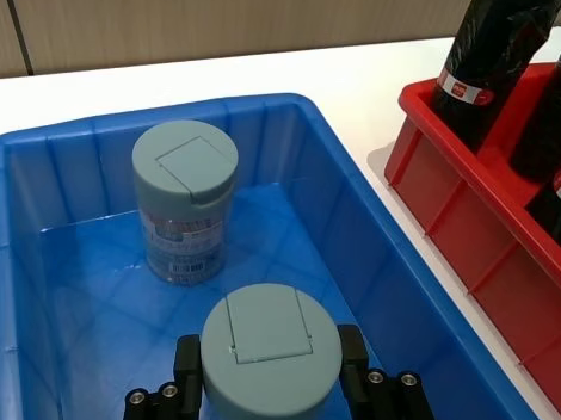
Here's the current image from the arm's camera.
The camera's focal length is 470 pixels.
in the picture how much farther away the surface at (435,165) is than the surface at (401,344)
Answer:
68mm
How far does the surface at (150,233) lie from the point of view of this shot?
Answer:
224mm
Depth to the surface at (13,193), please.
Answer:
208mm
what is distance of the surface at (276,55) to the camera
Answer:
437mm
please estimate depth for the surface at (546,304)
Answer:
242mm
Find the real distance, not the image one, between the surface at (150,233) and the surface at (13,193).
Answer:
65mm
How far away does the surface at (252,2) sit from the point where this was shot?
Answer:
394mm
